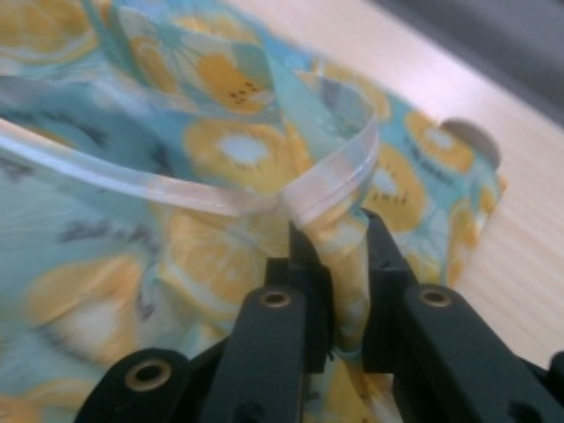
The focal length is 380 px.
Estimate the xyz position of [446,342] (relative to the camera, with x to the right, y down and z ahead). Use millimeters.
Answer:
(25, 20, 58)

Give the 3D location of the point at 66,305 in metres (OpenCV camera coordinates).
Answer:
(-0.073, 0.032, 0.131)

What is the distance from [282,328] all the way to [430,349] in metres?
0.023

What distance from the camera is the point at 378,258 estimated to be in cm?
7.9

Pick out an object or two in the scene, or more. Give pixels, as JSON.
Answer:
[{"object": "clear strap", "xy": [187, 189]}, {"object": "bag", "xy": [222, 150]}]

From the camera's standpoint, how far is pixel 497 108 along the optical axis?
11.68 inches

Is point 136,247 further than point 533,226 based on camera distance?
No

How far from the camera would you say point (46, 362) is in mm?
120

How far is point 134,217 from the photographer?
164 mm

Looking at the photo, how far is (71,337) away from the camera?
0.125 metres

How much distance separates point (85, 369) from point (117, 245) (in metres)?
0.049

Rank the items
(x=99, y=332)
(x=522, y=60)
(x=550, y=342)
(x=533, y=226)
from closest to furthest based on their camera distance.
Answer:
(x=99, y=332)
(x=550, y=342)
(x=533, y=226)
(x=522, y=60)

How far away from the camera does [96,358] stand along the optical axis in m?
0.122

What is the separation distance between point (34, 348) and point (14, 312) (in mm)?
13

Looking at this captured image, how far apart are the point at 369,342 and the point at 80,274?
0.365 ft

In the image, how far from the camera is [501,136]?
28.0 centimetres

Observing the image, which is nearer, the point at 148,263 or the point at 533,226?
the point at 148,263

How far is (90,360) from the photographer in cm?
12.2
